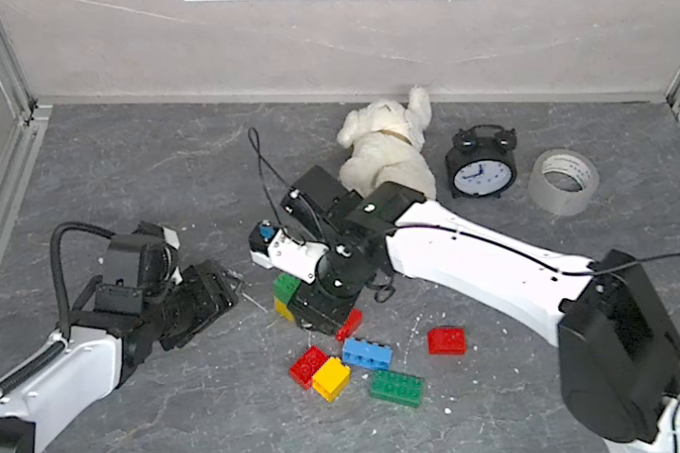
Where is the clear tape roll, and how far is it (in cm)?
(574, 164), 110.9 cm
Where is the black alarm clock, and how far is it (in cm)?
(480, 162), 103.4 cm
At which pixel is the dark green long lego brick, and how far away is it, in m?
(413, 392), 0.881 m
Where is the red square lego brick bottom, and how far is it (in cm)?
(308, 363), 90.4 cm
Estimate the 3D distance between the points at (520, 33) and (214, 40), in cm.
52.0
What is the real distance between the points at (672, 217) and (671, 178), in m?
0.086
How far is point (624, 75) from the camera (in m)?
1.237
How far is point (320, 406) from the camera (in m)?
0.890
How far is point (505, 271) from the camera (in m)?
0.570
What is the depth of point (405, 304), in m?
0.975
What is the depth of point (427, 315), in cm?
97.0
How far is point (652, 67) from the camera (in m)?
1.226
